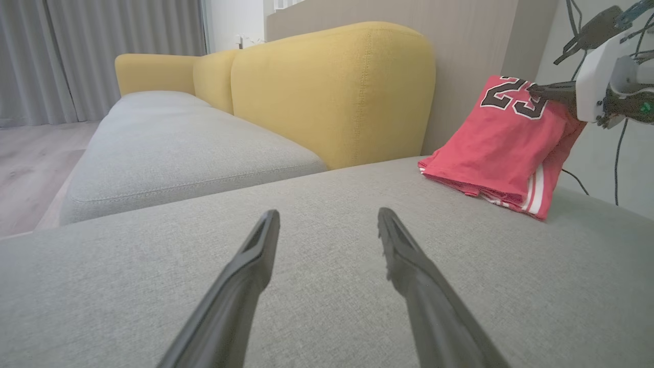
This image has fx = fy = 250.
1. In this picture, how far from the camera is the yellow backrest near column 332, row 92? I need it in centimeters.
Approximately 67.5 centimeters.
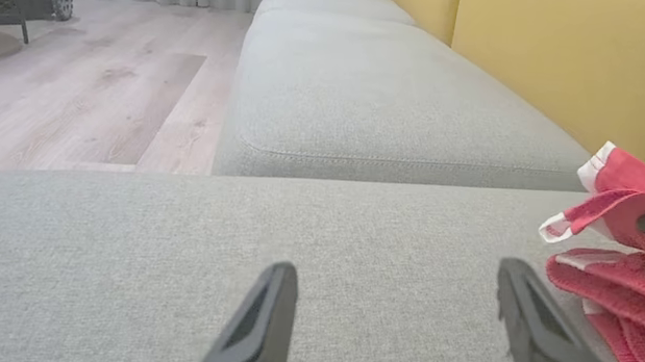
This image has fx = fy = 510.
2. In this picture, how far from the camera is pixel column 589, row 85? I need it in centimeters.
Approximately 85.2 centimeters.
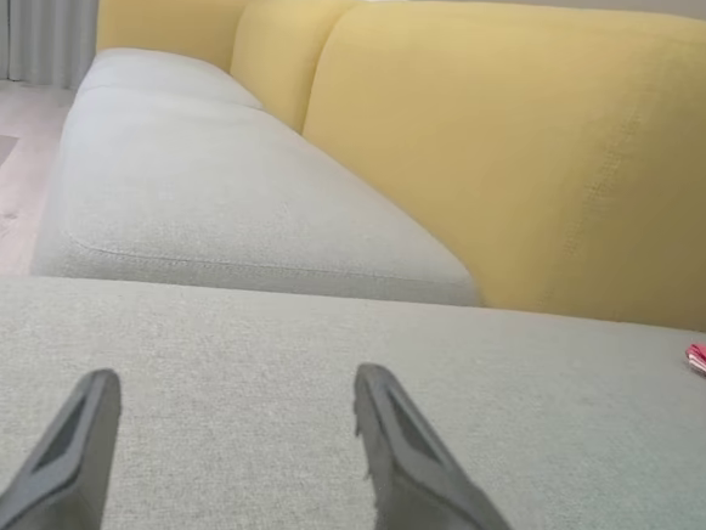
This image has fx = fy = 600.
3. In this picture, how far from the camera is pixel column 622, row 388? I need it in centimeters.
Approximately 49.1 centimeters.
